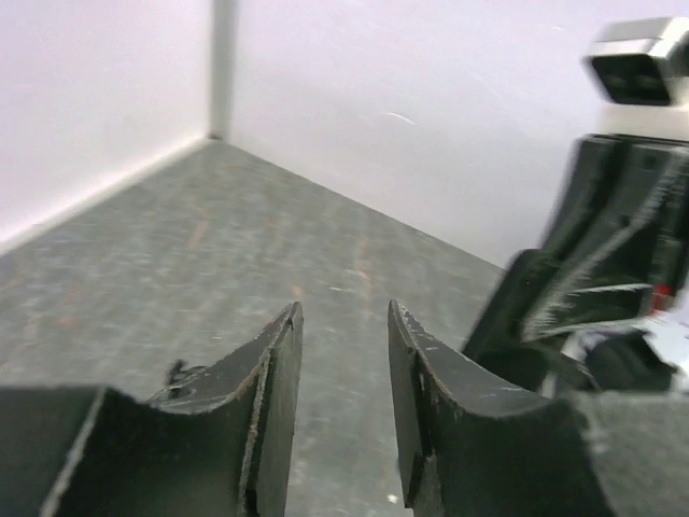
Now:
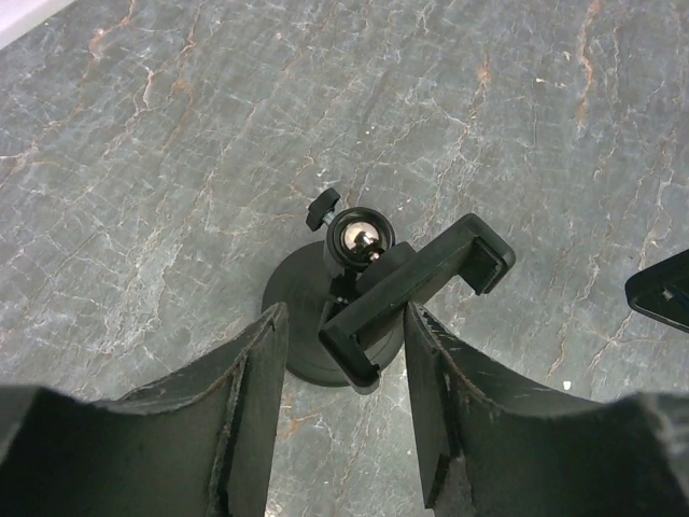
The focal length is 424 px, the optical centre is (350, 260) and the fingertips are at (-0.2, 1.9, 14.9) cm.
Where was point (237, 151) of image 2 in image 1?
[112, 365]
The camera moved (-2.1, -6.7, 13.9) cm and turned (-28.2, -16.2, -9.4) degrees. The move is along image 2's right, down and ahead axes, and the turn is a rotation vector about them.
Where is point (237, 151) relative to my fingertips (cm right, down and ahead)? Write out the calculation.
In image 1: (112, 365)
Lens distortion: small
With the camera's turn undone = (112, 365) rotated by (28.2, 16.2, 9.4) degrees = (254, 124)
Disparity in y = 124 - 151 = -27 px
Pixels from centre = 124 - 260 = -136 px
Depth = (focal length * move down - pixels from centre * move ahead) / disparity = (424 * (-6.7) - (-136) * 13.9) / (-27) = (-2840.8 - (-1890.4)) / (-27) = -950.4 / (-27) = 35.2 cm
Right of the camera = (x - centre x) * depth / focal length = (237 - 350) * 35.2 / 424 = -9.4 cm
Down from the camera = (y - centre y) * depth / focal length = (151 - 260) * 35.2 / 424 = -9.0 cm
From the fingertips = (right, down, depth) - fingertips = (-9.4, -9.0, 35.2) - (-0.2, 1.9, 14.9) = (-9.2, -10.9, 20.3) cm
Between the fingers? no
